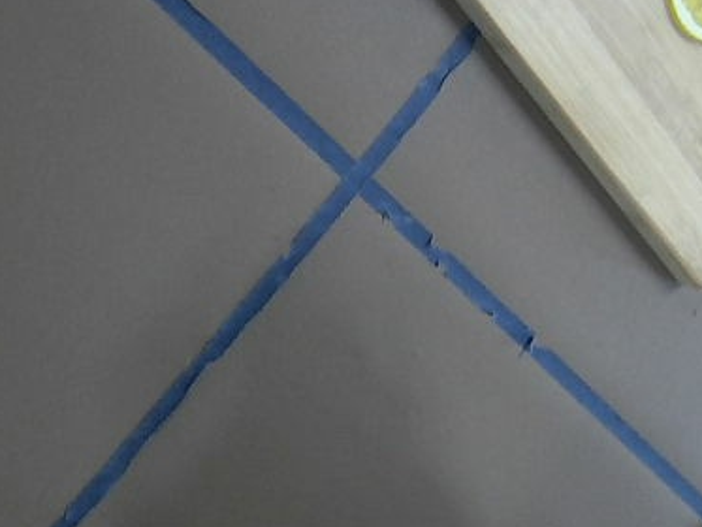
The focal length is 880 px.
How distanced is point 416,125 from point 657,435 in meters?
0.227

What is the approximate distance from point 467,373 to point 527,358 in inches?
1.34

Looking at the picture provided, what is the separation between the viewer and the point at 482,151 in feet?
1.317

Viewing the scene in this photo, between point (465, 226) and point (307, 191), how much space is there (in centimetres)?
7.9

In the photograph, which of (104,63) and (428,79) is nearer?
(104,63)

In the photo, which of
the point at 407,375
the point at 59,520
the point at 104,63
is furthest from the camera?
the point at 407,375

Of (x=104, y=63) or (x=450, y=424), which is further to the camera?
(x=450, y=424)

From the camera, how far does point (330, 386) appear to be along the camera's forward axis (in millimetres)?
396

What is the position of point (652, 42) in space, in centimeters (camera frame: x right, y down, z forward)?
(14.1, -10.4, 40.6)

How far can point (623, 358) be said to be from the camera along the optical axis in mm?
455

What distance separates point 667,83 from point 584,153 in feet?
0.172

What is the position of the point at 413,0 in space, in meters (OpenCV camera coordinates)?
(0.027, -0.112, 0.375)

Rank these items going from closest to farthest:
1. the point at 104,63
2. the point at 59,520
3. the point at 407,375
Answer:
the point at 104,63 < the point at 59,520 < the point at 407,375

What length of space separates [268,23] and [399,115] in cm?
6.9

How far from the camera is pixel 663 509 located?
1.597 ft

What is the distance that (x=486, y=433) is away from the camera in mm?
433

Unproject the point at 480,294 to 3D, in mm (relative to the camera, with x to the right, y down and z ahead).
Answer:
(62, 15, 416)

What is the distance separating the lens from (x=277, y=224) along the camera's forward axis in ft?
1.222

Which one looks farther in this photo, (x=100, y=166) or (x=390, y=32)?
(x=390, y=32)

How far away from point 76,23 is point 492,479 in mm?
285

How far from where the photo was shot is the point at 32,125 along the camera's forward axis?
1.084 ft

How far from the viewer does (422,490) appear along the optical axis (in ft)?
1.397

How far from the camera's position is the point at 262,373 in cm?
38.3
